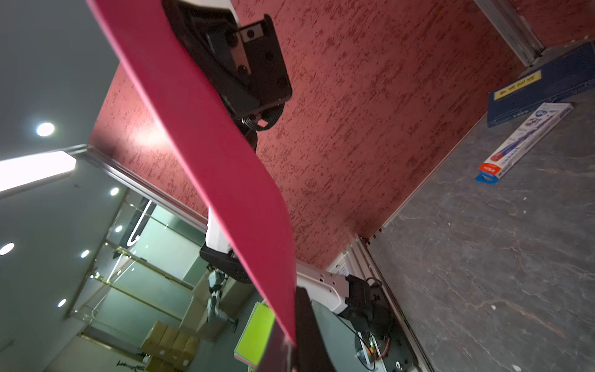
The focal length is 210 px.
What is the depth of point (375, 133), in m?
0.680
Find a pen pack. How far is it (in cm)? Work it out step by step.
Pixel: (522, 138)
Edges: (514, 131), (530, 148)
Apparent size = √((530 − 514)² + (148 − 131)²) = 23 px
True size ≈ 5.0 cm
Depth = focal length × true size / apparent size = 210 × 5.0 / 23 = 45.7 cm
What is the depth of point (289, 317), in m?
0.073
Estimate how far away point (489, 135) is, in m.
0.557
